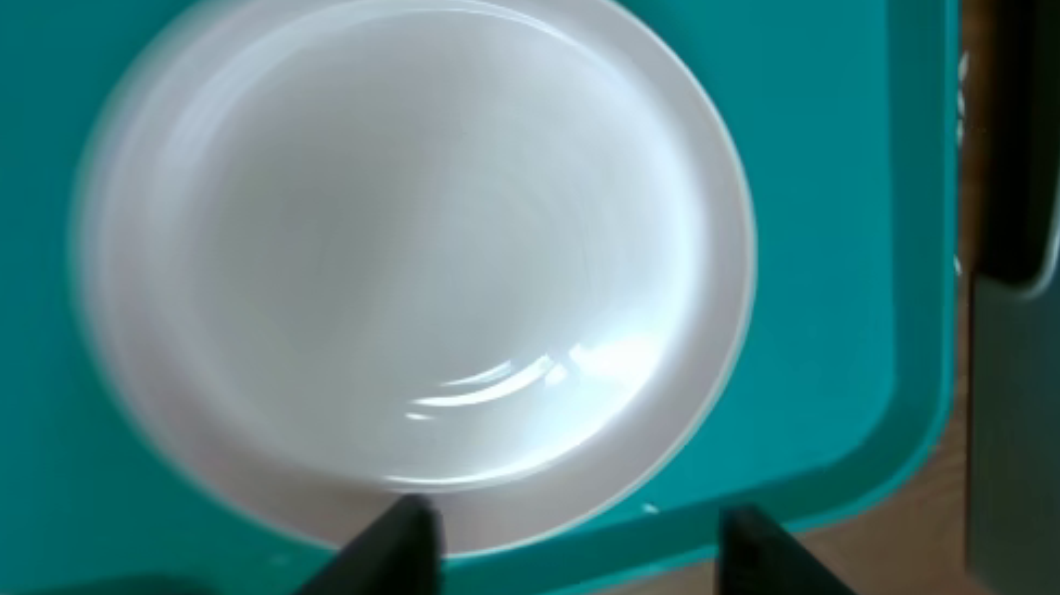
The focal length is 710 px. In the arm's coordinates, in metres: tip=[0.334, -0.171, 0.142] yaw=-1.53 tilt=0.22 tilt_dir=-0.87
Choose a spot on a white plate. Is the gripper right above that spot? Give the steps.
White plate: pixel (418, 216)
Spot straight below the gripper: (501, 254)
Error right in the picture ≈ -0.024 m
Error up in the picture ≈ 0.013 m
Picture right, in the arm's axes = (cos(yaw), sin(yaw)) = (cos(-1.53), sin(-1.53)) = (0.041, -0.999)
Picture up, in the arm's axes = (-sin(yaw), cos(yaw)) = (0.999, 0.041)
Move = error right * picture right + error up * picture up = -0.024 * (0.041, -0.999) + 0.013 * (0.999, 0.041) = (0.012, 0.025) m
Goal = tip + move = (0.334, -0.171) + (0.012, 0.025) = (0.346, -0.146) m
Length of the move = sqrt(0.012^2 + 0.025^2) = 0.028 m
Lined up (within 0.02 m)? 0.028 >= 0.02, so no
